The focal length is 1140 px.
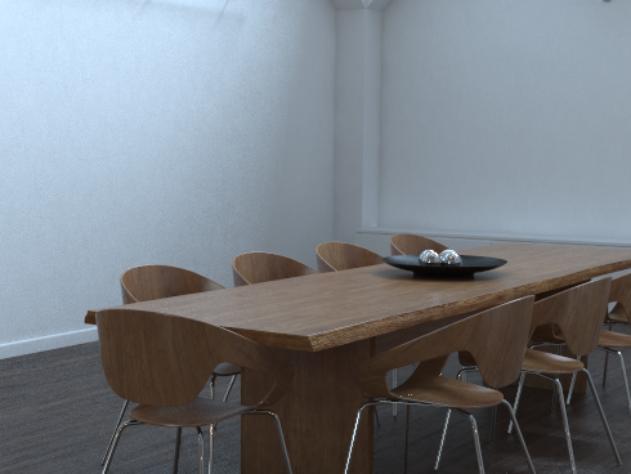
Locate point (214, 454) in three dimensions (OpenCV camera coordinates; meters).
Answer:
(-0.45, 0.96, 4.98)

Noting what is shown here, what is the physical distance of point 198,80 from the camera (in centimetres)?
873

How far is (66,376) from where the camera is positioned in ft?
21.7

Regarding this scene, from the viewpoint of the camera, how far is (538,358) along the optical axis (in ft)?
16.2

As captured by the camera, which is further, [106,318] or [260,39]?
[260,39]

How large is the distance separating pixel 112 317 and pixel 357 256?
286 centimetres

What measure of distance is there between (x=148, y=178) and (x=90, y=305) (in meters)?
1.06

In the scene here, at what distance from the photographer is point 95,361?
712cm

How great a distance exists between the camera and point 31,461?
4.81 meters

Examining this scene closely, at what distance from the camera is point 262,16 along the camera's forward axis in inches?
369

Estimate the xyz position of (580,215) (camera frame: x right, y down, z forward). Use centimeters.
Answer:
(218, -17, 953)

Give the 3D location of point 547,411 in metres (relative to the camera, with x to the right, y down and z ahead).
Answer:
(1.20, 0.90, 5.89)

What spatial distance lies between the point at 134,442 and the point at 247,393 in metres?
0.83

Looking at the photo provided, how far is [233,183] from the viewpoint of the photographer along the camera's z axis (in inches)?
361

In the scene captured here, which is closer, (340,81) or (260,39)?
(260,39)

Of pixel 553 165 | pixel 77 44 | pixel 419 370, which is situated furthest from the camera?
pixel 553 165

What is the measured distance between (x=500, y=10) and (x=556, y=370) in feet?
18.7

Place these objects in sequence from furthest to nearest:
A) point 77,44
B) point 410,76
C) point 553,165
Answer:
point 410,76 > point 553,165 > point 77,44

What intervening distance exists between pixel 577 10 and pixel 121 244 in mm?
4188

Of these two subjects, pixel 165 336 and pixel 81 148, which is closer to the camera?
pixel 165 336

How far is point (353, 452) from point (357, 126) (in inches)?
244

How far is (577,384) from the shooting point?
6344mm

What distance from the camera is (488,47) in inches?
389
